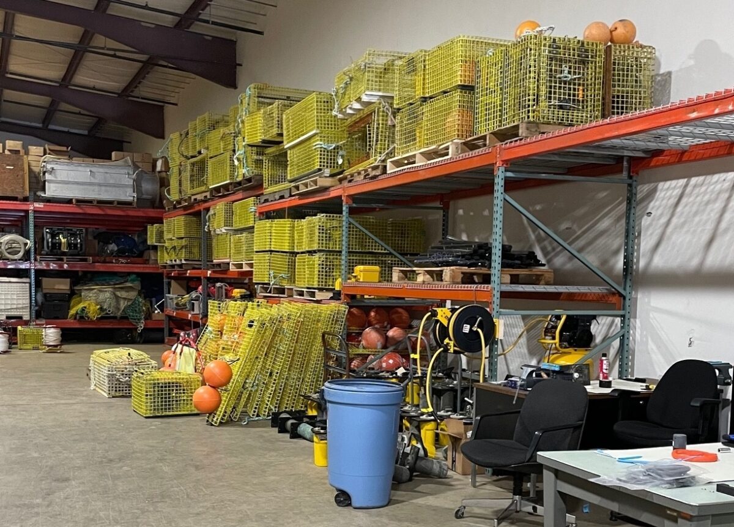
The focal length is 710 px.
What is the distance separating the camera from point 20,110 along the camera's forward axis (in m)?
25.3

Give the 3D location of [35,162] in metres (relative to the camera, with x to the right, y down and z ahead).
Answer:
(-8.08, -2.46, 17.28)

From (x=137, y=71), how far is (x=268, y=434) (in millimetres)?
15256

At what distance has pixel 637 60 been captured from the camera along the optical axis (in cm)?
620

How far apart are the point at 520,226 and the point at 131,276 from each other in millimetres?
12439

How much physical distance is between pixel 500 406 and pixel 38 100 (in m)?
22.8

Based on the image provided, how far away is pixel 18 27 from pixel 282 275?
37.3ft

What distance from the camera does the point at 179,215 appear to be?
1667cm

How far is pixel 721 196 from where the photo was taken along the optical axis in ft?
19.5

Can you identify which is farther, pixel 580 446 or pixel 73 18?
pixel 73 18

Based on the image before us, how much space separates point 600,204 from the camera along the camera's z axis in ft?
23.8

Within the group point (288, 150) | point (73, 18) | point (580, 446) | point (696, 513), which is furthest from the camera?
point (73, 18)

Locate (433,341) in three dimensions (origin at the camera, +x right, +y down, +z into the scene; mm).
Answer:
(645, 754, 6836)

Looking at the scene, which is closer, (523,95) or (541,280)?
(523,95)

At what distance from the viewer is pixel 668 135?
5430mm

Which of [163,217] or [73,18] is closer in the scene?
[73,18]

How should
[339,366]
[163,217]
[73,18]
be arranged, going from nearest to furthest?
1. [339,366]
2. [73,18]
3. [163,217]

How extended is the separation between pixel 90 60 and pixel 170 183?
5.13m

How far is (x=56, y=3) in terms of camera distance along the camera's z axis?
1410 centimetres

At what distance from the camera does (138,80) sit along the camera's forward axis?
20625mm

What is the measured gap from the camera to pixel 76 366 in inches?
521

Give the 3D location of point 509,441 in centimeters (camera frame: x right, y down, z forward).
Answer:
(103, 129, 516)

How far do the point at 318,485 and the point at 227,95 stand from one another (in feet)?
44.5
